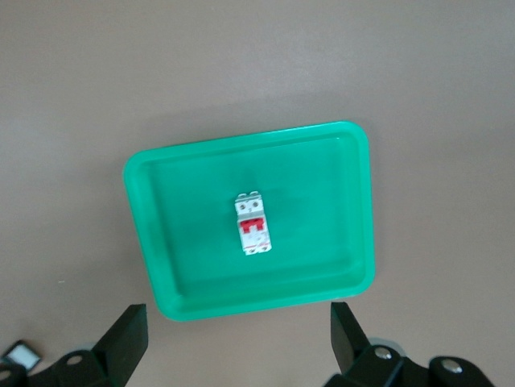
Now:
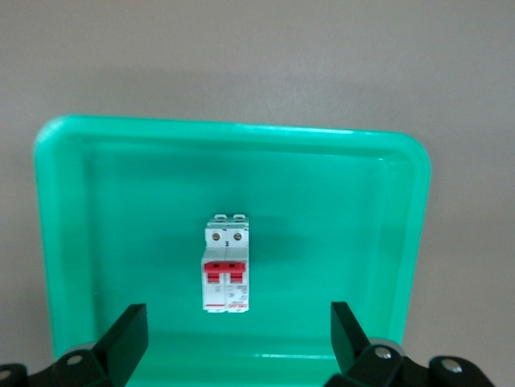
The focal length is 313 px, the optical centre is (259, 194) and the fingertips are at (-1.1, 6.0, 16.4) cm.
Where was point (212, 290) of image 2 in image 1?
[246, 238]
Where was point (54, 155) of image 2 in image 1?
[134, 177]
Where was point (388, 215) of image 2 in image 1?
[349, 172]
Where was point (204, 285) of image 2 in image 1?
[241, 236]
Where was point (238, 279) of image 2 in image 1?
[261, 228]
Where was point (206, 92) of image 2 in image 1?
[217, 119]
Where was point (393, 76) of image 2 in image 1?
[335, 84]
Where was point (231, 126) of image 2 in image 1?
[236, 138]
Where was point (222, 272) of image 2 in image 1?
[251, 226]
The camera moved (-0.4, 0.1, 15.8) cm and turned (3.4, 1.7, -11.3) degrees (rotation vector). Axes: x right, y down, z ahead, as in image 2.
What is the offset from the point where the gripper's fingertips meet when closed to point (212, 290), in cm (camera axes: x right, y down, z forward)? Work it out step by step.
In image 1: (246, 238)
Lens distortion: small
Corrected for the turn = (246, 238) rotated by (-3.4, -1.7, 11.3) degrees = (226, 253)
Shift in y = 253 − 290 = -37 px
Pixels from centre = 253 − 194 = 59 px
Depth = (focal length × move down − pixels from centre × move ahead) ÷ shift = (313 × 0.1 − 59 × 15.8) ÷ (-37) = (31.3 − 932.2) ÷ (-37) = -900.9 ÷ (-37) = 24.3 cm
Right of the camera = (x − centre x) × depth ÷ focal length = (212 − 259) × 24.3 ÷ 313 = -3.6 cm
Down from the camera = (y − centre y) × depth ÷ focal length = (290 − 194) × 24.3 ÷ 313 = 7.5 cm
Offset = (right, down, depth) − fingertips = (-3.6, 7.5, 24.3) − (-1.1, 6.0, 16.4) = (-2.5, 1.5, 7.9) cm
Between the fingers? no
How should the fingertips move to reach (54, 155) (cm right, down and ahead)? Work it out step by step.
In image 1: (134, 177)
Lens distortion: small
Corrected for the turn = (134, 177) rotated by (-3.4, -1.7, 11.3) degrees = (128, 170)
Shift in x = 128 − 54 = 74 px
Pixels from centre = 128 − 259 = -131 px
Depth = (focal length × move right − pixels from centre × move ahead) ÷ shift = (313 × (-0.4) − (-131) × 15.8) ÷ 74 = (-125.2 − (-2069.8)) ÷ 74 = 1944.6 ÷ 74 = 26.3 cm
Right of the camera ≈ -17.5 cm
Down from the camera ≈ -3.4 cm
Offset = (right, down, depth) − fingertips = (-17.5, -3.4, 26.3) − (-1.1, 6.0, 16.4) = (-16.4, -9.4, 9.9) cm
Between the fingers? no
